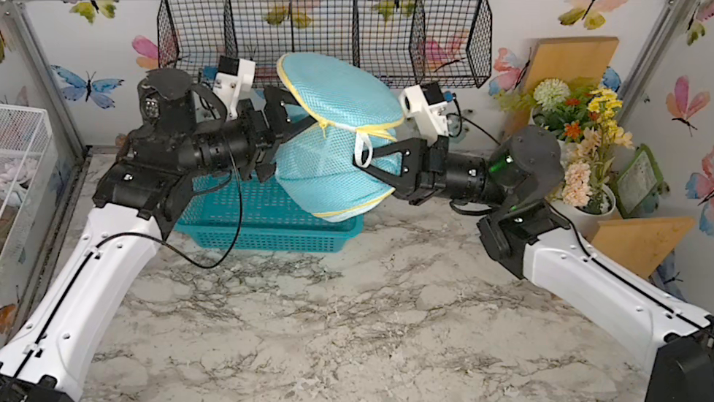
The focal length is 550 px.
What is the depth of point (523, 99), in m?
1.048
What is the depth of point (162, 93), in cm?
55.0
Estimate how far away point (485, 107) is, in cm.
116.2
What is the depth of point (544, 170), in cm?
58.4
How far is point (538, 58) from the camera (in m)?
1.018
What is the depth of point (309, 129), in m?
0.638
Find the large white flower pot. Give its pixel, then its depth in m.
(568, 102), 0.998 m
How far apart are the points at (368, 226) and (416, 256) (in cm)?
11.2
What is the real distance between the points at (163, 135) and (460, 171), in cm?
34.0
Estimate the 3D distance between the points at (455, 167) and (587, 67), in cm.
56.5
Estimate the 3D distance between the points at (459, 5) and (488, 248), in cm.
51.1
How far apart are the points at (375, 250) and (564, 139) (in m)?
0.399
